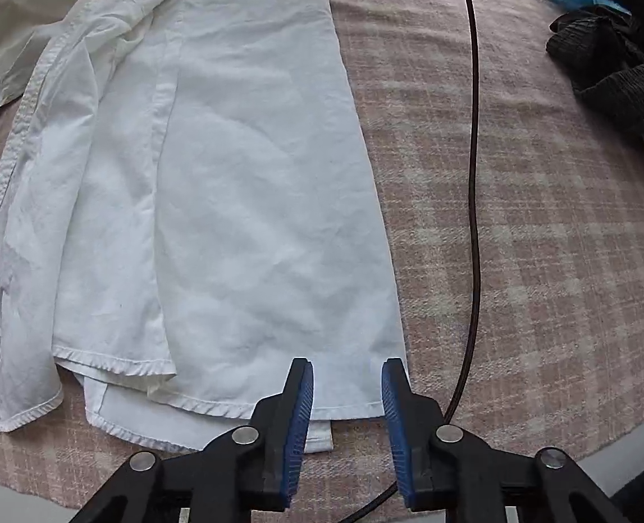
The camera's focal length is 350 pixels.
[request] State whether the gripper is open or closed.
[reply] The gripper is open.
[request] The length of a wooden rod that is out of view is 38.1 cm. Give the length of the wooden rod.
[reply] 38.1 cm
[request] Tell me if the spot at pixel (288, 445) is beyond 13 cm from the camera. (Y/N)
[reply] N
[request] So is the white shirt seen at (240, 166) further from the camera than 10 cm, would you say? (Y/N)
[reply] Y
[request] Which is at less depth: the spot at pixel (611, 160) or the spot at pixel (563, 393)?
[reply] the spot at pixel (563, 393)
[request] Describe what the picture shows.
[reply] A black gripper with blue ridged finger pads is above a white garment laid on a brownish plaid cloth, with a dark cable running alongside and dark fabric in the top right corner.
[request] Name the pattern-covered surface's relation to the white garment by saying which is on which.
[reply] The white garment is on the plaid cloth.
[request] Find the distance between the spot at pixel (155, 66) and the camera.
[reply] approx. 20.9 cm
